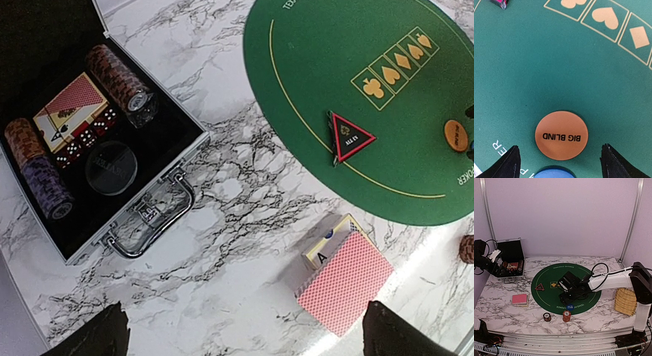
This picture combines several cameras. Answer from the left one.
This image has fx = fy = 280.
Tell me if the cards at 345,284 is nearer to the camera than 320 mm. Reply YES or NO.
YES.
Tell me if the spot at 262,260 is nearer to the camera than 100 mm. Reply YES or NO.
NO.
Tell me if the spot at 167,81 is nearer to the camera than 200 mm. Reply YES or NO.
NO.
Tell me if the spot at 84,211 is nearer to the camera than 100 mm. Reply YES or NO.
NO.
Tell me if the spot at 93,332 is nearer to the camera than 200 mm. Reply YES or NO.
YES.
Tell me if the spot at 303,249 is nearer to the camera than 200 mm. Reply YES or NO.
NO.
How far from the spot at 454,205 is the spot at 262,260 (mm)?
272
